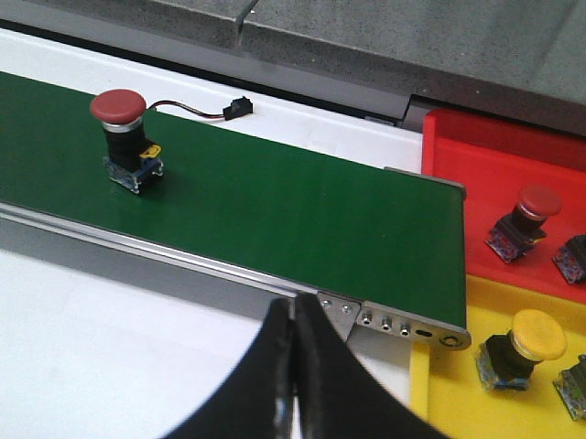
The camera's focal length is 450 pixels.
For pointing at the yellow button @ <537, 336>, the required shift in the wrist image is down.
Relative to my fingers, the yellow button @ <537, 336> is on my right.
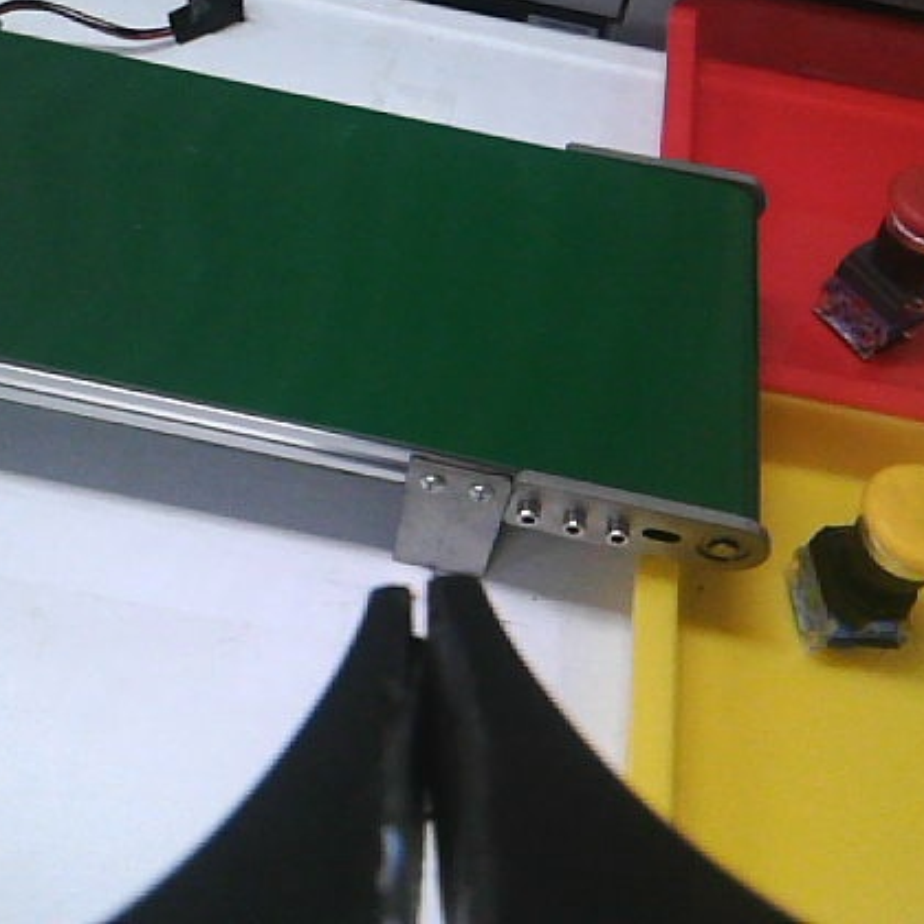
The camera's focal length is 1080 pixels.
Relative to my fingers, the yellow button is on my right.
